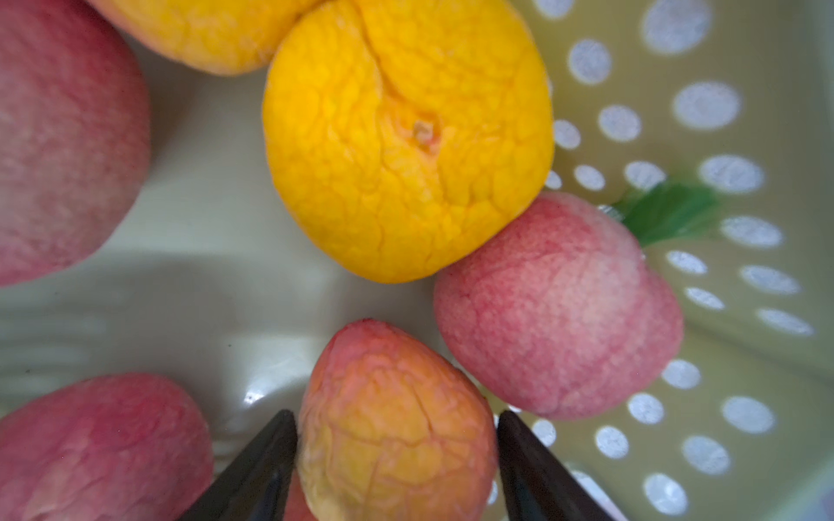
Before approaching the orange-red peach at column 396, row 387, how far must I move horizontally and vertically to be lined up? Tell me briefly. That's 1 mm left and 22 mm up.
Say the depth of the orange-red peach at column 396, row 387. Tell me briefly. Estimated at 81 mm.
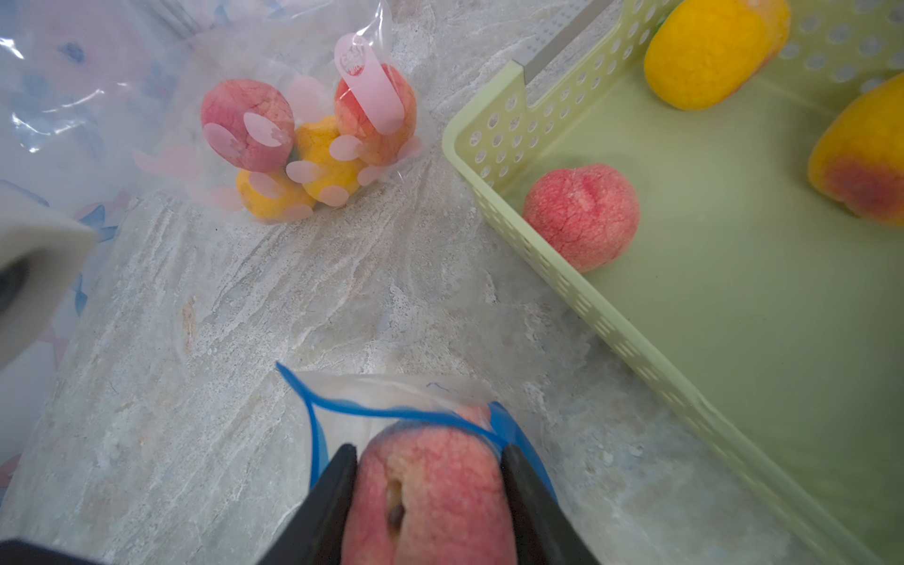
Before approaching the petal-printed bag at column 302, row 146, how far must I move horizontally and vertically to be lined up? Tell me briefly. That's 94 mm left and 68 mm up.
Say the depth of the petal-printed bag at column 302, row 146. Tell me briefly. Estimated at 226 mm.
